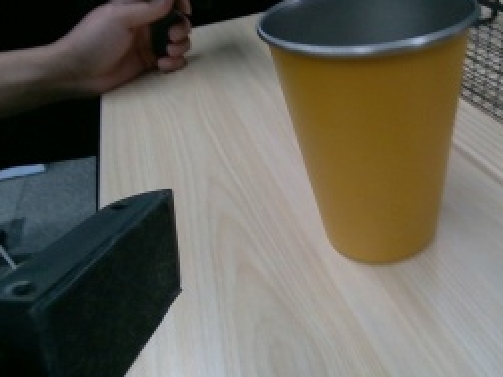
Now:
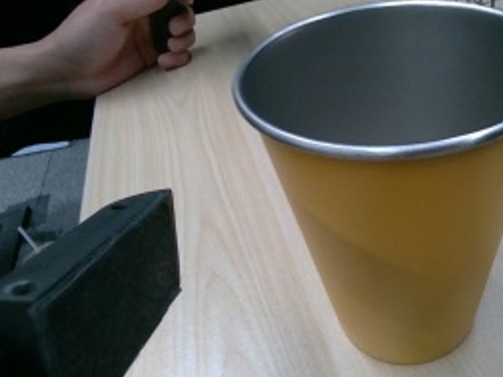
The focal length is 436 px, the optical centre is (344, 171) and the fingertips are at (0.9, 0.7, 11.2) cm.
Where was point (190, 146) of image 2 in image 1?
[194, 129]
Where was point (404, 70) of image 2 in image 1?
[376, 37]
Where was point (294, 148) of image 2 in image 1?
[300, 55]
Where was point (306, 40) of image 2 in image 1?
[304, 10]
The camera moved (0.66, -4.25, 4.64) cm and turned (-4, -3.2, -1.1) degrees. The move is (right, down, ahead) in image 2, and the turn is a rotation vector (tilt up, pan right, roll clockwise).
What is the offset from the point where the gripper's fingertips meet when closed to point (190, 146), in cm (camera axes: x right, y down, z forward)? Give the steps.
In image 1: (194, 129)
Lens distortion: small
Without the rotation = (194, 129) rotated by (4, 3.2, 1.1) degrees = (221, 96)
Shift in y = 96 − 146 = -50 px
Pixels from centre = 96 − 171 = -75 px
Depth = (focal length × move down − pixels from centre × move ahead) ÷ shift = (436 × (-4.25) − (-75) × 4.64) ÷ (-50) = (-1853 − (-348)) ÷ (-50) = -1505 ÷ (-50) = 30.1 cm
Right of the camera = (x − centre x) × depth ÷ focal length = (190 − 344) × 30.1 ÷ 436 = -10.6 cm
Down from the camera = (y − centre y) × depth ÷ focal length = (146 − 171) × 30.1 ÷ 436 = -1.7 cm
From the fingertips = (right, down, depth) − fingertips = (-10.6, -1.7, 30.1) − (0.9, 0.7, 11.2) = (-11.5, -2.4, 18.9) cm
If I closed now, would that point be between the fingertips? no
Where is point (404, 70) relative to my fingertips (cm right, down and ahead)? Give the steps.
In image 1: (376, 37)
Lens distortion: small
Without the rotation = (376, 37) rotated by (4, 3.2, 1.1) degrees = (405, 3)
Shift in y = 3 − 70 = -67 px
Pixels from centre = 3 − 171 = -168 px
Depth = (focal length × move down − pixels from centre × move ahead) ÷ shift = (436 × (-4.25) − (-168) × 4.64) ÷ (-67) = (-1853 − (-779.52)) ÷ (-67) = -1073.48 ÷ (-67) = 16.0 cm
Right of the camera = (x − centre x) × depth ÷ focal length = (404 − 344) × 16.0 ÷ 436 = 2.2 cm
Down from the camera = (y − centre y) × depth ÷ focal length = (70 − 171) × 16.0 ÷ 436 = -3.7 cm
From the fingertips = (right, down, depth) − fingertips = (2.2, -3.7, 16.0) − (0.9, 0.7, 11.2) = (1.3, -4.4, 4.8) cm
If I closed now, would that point be between the fingertips? no
